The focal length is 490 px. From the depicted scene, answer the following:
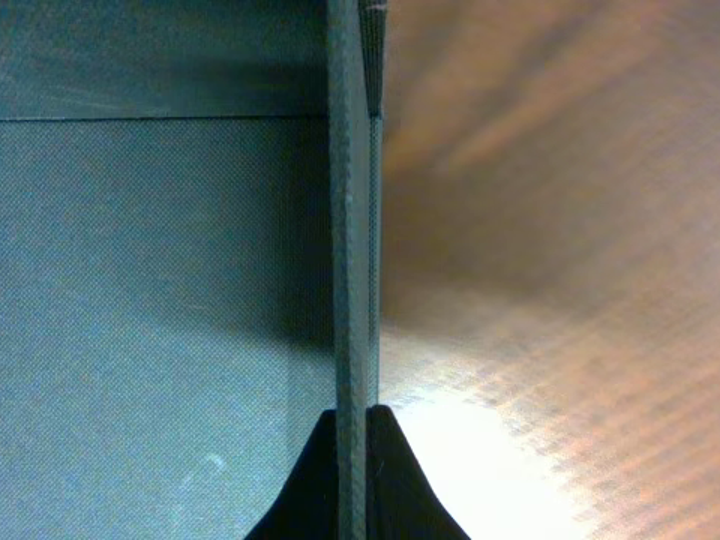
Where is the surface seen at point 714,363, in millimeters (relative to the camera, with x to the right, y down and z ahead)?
(88, 23, 123)

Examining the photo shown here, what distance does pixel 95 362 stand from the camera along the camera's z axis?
0.135m

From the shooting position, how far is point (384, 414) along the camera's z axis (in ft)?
0.299

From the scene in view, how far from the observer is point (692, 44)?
0.116 m

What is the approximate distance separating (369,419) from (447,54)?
0.089m

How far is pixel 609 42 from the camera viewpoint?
117mm

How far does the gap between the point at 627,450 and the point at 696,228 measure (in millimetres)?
59

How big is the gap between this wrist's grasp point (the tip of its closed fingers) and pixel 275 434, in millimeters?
44

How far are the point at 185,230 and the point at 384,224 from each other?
5.4cm

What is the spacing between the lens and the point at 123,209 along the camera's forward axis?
5.15 inches

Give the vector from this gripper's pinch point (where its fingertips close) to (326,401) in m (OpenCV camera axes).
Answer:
(-0.007, 0.001, 0.036)

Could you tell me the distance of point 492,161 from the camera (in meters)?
0.122

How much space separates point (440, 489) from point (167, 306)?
8.9 centimetres

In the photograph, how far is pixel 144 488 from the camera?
137 millimetres

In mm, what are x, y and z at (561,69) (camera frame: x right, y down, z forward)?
(49, -49, 119)

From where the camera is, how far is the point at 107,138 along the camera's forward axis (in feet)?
0.425

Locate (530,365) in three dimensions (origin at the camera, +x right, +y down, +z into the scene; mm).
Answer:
(44, 25, 126)

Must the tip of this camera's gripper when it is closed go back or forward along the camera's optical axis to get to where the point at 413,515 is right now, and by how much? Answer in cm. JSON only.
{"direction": "back", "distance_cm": 3.3}

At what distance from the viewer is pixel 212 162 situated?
0.128m

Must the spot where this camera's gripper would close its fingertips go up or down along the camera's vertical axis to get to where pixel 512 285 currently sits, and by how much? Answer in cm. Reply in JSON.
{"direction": "up", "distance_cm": 3.0}

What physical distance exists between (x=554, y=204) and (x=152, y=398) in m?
0.119

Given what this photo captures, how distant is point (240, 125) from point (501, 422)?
0.104 meters
